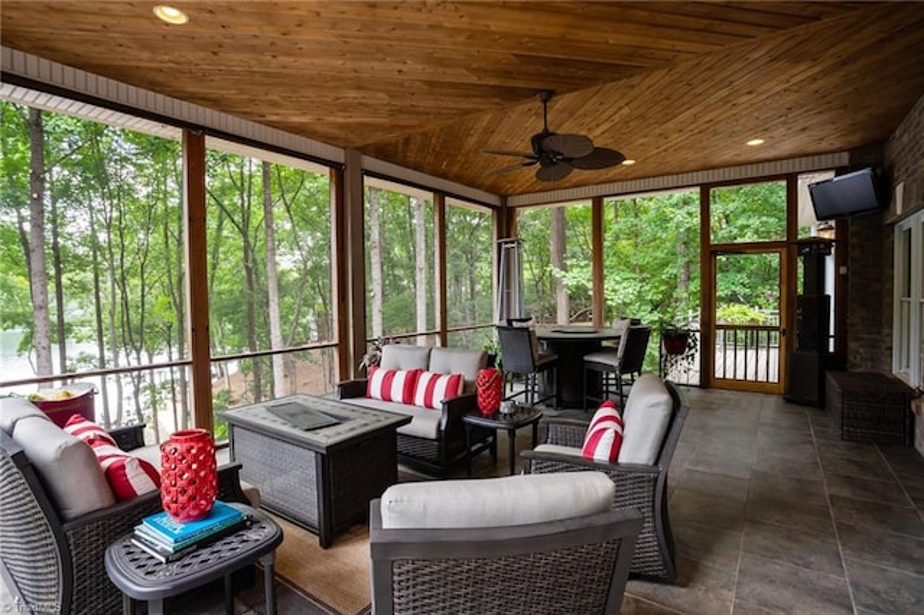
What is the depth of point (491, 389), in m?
3.369
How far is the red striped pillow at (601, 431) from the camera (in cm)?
227.0
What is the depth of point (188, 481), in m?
1.562
